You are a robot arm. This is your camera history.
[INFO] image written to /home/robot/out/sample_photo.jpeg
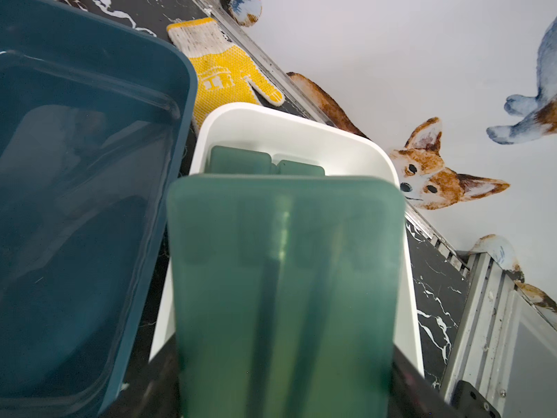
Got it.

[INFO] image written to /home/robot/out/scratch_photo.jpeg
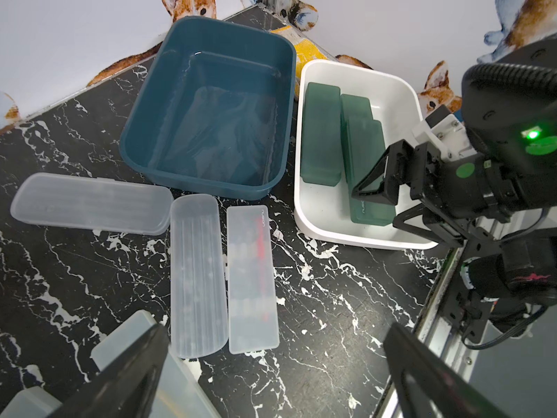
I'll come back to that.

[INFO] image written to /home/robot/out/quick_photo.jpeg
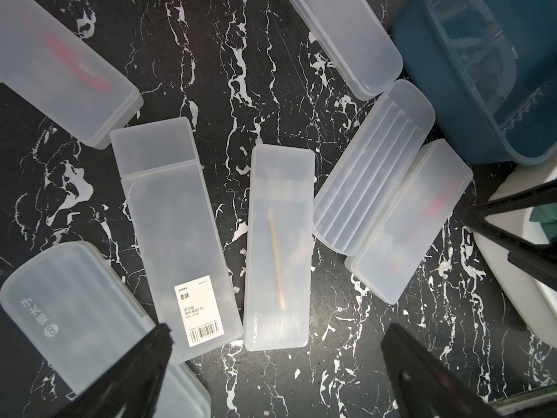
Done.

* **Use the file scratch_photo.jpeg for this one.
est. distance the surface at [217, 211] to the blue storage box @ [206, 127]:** 17.0 centimetres
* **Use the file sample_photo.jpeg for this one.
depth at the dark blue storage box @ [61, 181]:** 23.8 centimetres
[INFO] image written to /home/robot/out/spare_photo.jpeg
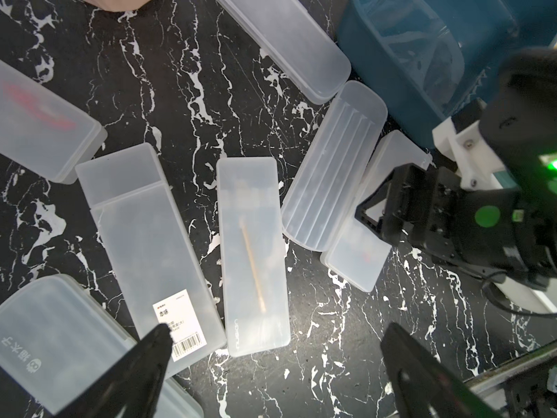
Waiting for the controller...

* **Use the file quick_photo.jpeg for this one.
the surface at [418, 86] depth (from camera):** 29.6 centimetres
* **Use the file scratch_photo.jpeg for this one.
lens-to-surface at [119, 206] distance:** 36.0 centimetres
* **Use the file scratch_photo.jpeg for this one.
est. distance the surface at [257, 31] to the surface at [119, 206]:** 40.8 centimetres
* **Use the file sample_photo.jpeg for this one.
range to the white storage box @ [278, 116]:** 26.1 centimetres
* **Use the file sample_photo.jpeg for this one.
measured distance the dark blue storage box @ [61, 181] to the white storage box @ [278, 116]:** 23.4 centimetres
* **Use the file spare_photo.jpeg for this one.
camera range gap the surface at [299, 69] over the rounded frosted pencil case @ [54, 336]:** 8.5 centimetres
